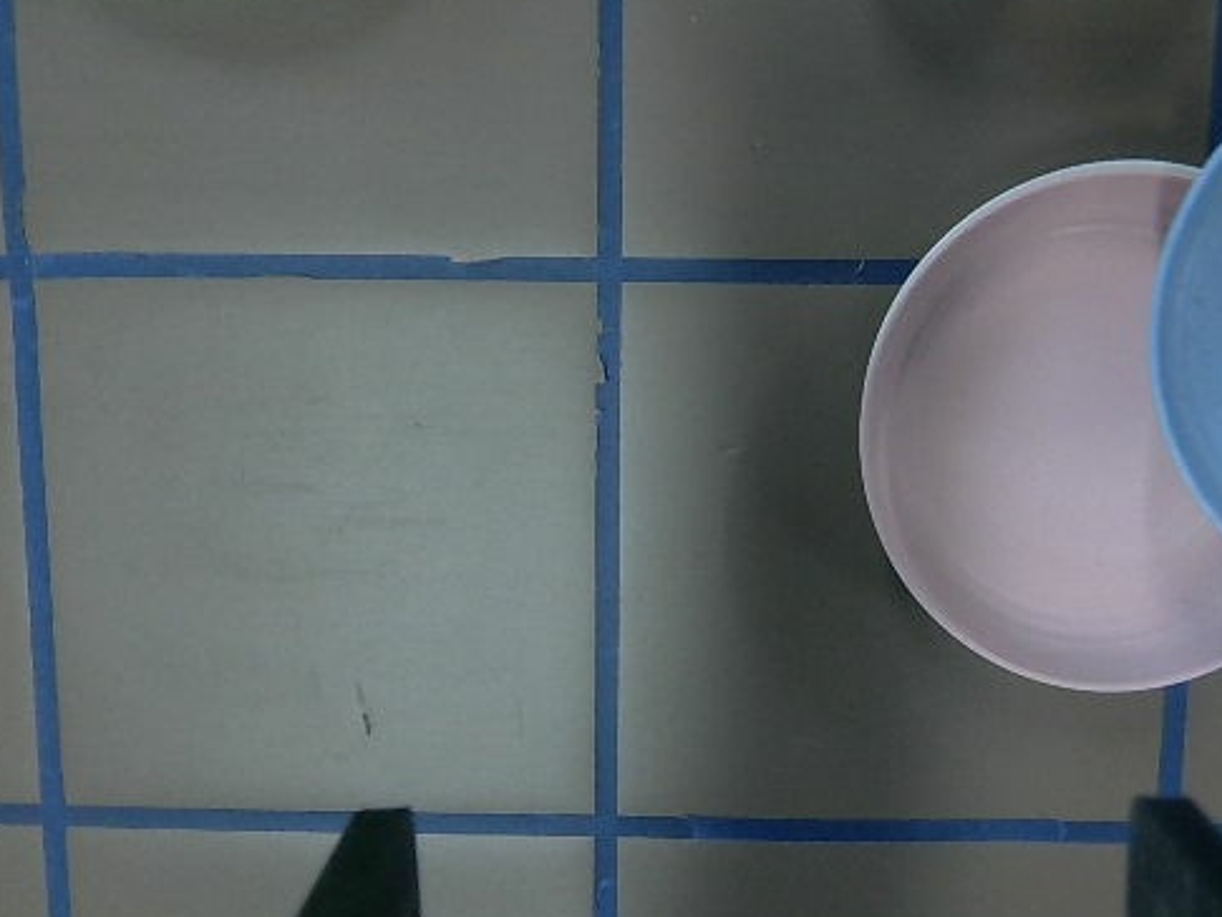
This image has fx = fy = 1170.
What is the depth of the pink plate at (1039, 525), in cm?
46.9
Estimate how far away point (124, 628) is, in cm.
50.0
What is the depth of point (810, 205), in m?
0.47
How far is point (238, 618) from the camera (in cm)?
49.8
